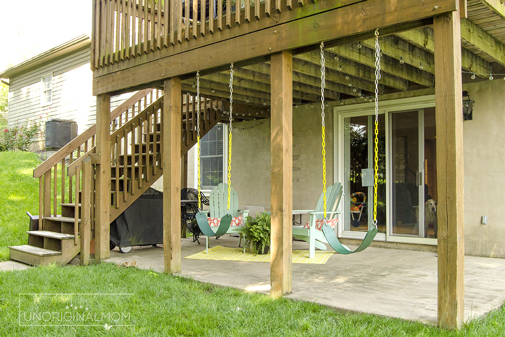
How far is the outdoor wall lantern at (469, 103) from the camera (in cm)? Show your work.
Edges: (466, 90), (466, 120)
Physical size ≈ 38.6 cm
Size in pixels = 120 − 90 = 30 px
Focal length ≈ 430 px
Distance from the camera = focal length × physical size / size in pixels = 430 × 38.6 / 30 = 553.3 cm
